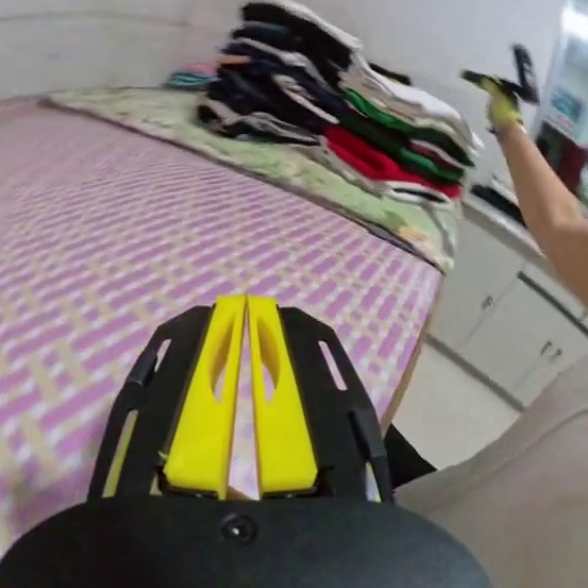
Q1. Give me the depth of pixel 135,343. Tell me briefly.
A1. 26.5 cm, roughly.

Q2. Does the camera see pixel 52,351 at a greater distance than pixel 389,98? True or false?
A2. false

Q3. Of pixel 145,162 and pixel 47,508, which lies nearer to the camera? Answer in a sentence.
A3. Pretty sure it's pixel 47,508.

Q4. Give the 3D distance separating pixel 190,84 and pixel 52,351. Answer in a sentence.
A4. My estimate is 226.1 cm.

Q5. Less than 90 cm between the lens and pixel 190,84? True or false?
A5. false

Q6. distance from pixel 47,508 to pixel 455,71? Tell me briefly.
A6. Around 244.0 cm, point to point.

